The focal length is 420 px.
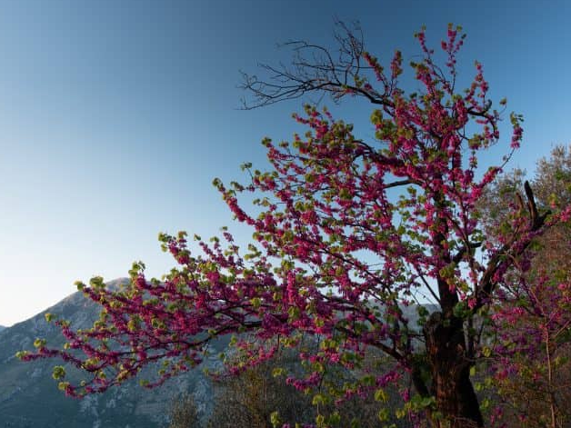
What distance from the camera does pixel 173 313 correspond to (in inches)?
281

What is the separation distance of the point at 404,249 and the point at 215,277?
3.31 meters

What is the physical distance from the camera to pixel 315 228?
7538mm

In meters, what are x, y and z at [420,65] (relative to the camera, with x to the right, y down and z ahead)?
(2.74, -3.01, 8.32)

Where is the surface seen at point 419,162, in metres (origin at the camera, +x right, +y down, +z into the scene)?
(2.53, -0.99, 7.78)

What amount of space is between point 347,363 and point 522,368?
261 centimetres

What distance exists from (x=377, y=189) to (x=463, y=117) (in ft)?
7.26

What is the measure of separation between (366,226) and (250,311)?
2565 mm

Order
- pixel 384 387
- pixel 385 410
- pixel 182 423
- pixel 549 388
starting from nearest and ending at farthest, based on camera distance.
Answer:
pixel 549 388, pixel 385 410, pixel 384 387, pixel 182 423

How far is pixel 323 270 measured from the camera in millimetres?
6993

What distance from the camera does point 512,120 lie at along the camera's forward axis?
7.71 metres

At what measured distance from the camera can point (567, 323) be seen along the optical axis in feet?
19.6

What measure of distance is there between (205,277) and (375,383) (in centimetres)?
346

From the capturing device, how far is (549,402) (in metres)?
5.34

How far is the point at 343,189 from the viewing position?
7.17 m

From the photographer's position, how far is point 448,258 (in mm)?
7167

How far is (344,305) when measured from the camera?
7.06 m

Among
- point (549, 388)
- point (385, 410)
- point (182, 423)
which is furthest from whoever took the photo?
point (182, 423)

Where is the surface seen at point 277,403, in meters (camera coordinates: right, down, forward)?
(-0.38, 10.22, 23.02)

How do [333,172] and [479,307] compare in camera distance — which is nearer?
[479,307]

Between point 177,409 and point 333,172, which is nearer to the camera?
point 333,172

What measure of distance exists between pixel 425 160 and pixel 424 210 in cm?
98
